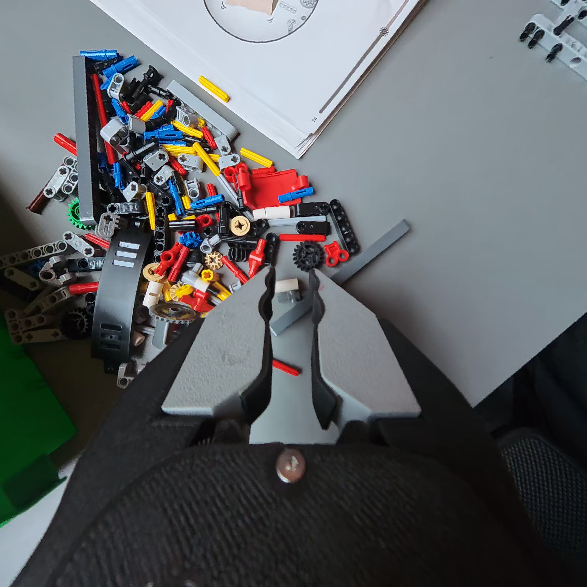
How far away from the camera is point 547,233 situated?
17.5 centimetres

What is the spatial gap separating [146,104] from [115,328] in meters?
0.152

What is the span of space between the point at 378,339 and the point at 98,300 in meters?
0.164

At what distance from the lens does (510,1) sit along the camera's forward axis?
0.179 metres

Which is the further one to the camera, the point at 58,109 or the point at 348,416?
the point at 58,109

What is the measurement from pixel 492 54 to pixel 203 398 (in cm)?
28.4

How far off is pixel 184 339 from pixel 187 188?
12.0 centimetres

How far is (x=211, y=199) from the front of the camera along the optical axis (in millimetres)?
161

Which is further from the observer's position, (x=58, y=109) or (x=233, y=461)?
(x=58, y=109)

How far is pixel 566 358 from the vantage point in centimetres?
24.4

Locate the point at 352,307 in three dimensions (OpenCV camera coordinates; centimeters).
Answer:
(2.4, 0.6, 10.0)

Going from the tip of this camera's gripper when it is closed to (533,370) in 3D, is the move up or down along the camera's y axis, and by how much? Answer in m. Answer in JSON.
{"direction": "down", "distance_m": 0.097}

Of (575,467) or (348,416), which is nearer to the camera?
(348,416)

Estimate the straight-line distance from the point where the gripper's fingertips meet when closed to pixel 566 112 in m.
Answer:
0.230

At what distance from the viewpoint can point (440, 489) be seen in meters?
0.047

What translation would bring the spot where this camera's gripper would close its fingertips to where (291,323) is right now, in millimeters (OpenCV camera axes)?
(-1, 36, 17)

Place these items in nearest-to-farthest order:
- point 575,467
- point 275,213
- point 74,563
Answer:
1. point 74,563
2. point 275,213
3. point 575,467

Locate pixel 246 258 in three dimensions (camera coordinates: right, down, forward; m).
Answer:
(-0.031, -0.023, 0.165)

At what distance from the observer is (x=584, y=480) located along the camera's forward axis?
185 mm

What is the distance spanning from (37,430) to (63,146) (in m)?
0.178

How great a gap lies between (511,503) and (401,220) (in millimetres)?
159

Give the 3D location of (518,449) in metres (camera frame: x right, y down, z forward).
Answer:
(0.175, 0.122, 0.192)

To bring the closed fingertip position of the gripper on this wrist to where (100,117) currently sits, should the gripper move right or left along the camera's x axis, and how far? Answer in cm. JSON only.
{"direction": "left", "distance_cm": 13.0}

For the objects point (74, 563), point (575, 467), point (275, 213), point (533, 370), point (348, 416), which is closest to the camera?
point (74, 563)

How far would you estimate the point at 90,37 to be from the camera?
0.562 feet

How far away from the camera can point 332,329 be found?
0.293 feet

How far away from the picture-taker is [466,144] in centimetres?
17.5
